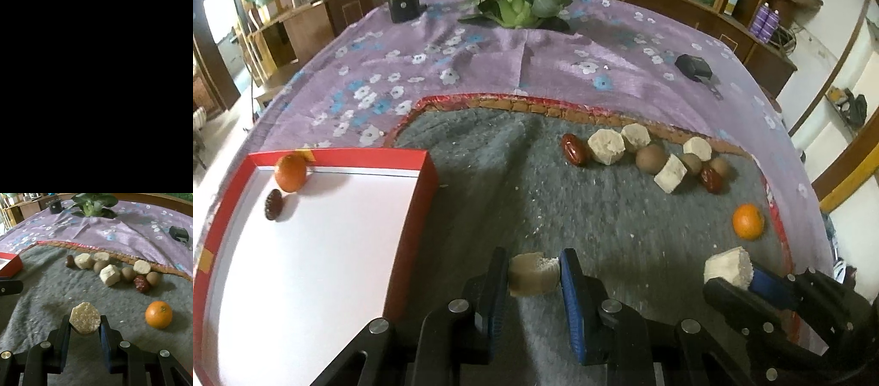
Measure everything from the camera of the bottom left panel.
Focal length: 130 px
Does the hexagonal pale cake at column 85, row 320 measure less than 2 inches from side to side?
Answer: yes
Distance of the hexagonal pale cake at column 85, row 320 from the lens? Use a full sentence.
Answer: The depth of the hexagonal pale cake at column 85, row 320 is 4.2 inches.
